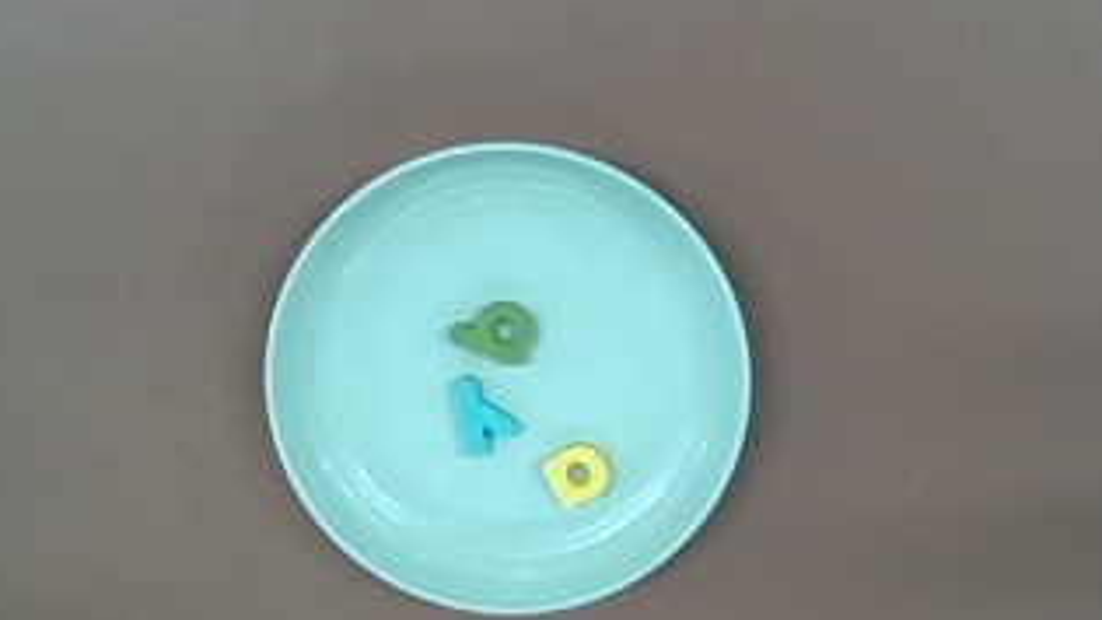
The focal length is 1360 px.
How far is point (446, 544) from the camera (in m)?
0.59
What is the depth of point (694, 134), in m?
0.56
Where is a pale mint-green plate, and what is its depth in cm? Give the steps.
Position in the image: (631, 373)
Edge pixels: (267, 378), (750, 378)
Size in the image = 750 − 267 = 483 px
True size ≈ 19.9 cm
Distance from the camera = focal length × true size ÷ size in the image = 1360 × 19.9 ÷ 483 = 56.0 cm
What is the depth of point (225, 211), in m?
0.56
